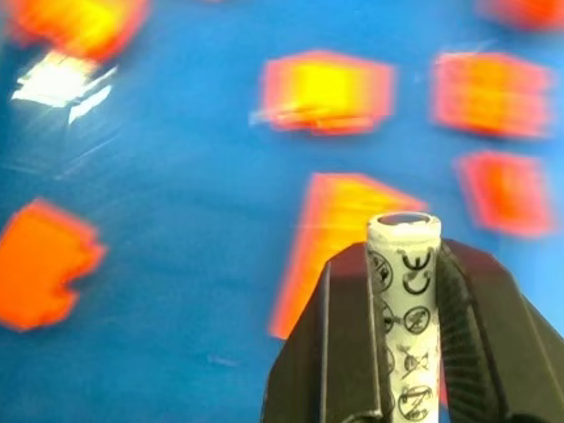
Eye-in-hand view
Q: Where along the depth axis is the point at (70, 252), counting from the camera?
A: 16.4 cm
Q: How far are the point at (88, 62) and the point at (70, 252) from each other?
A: 6.2 cm
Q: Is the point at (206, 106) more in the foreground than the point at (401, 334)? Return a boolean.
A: false
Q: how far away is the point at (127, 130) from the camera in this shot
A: 17.6 cm
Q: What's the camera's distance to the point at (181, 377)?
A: 16.9 cm
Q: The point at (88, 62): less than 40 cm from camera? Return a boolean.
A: true
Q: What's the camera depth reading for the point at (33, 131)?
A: 16.6 cm
